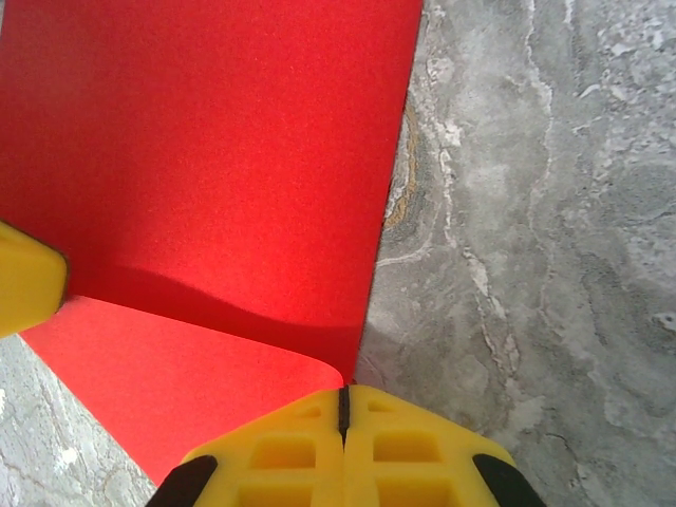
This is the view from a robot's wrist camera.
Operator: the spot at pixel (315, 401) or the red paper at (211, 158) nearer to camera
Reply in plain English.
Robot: Depth-wise, of the spot at pixel (315, 401) and the red paper at (211, 158), the nearer is the spot at pixel (315, 401).
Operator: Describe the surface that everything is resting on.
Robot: It is a grey, stone-like surface with marbled veins.
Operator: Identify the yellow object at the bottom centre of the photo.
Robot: It is the pair of closed yellow gripper fingers.
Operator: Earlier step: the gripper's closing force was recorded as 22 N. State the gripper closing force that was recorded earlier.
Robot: 22 N
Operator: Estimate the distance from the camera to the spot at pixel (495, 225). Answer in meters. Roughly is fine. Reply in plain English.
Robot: From the viewpoint of this photo, the spot at pixel (495, 225) is 0.09 m away.
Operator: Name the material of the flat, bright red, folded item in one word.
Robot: Paper
